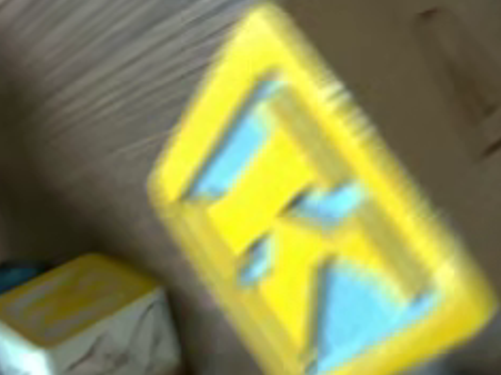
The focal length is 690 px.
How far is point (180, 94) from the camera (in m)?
0.117
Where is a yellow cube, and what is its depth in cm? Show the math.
Location: (399, 160)
Edge pixels: (258, 4), (493, 310)
Span in the image = √((493 − 258)² + (310 − 4)²) = 386 px
Actual span ≈ 2.9 cm
Distance from the camera = focal length × actual span / span in the image = 690 × 2.9 / 386 = 5.2 cm
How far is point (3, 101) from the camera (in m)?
0.172
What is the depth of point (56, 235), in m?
0.178
